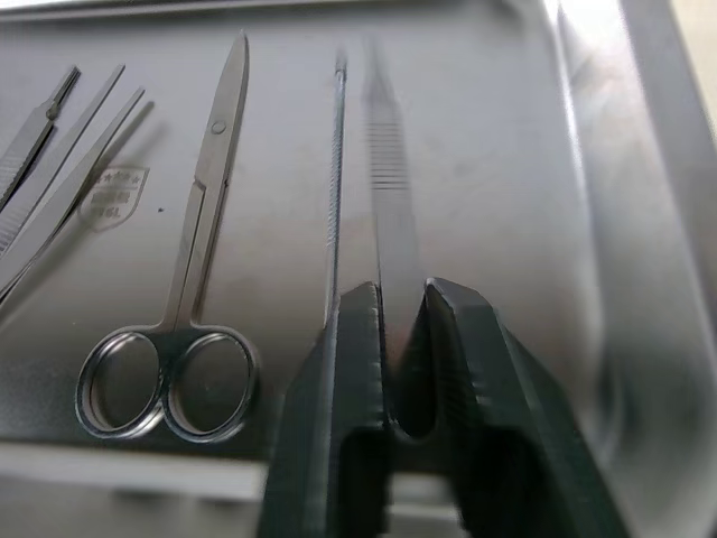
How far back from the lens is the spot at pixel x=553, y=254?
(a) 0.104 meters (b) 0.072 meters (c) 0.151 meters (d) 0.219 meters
a
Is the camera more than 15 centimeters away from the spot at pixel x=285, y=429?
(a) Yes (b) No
b
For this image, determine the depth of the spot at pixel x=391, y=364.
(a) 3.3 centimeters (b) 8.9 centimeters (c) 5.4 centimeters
b
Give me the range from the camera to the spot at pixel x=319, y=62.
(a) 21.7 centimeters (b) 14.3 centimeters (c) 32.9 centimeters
b
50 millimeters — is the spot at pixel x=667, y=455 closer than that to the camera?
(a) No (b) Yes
a
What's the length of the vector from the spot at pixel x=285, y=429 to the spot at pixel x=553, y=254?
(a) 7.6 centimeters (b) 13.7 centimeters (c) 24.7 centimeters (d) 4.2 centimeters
a
